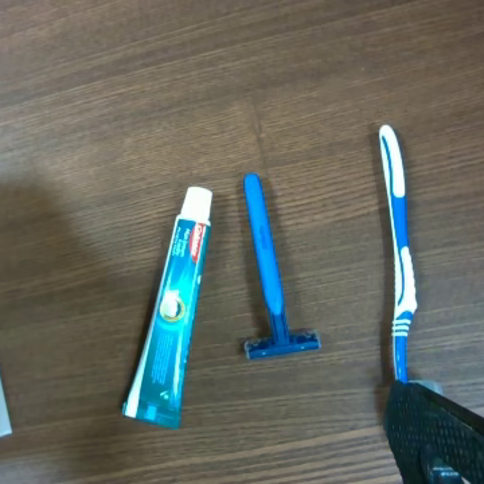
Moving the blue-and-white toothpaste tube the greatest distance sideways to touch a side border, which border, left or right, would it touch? right
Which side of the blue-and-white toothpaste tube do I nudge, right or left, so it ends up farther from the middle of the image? right
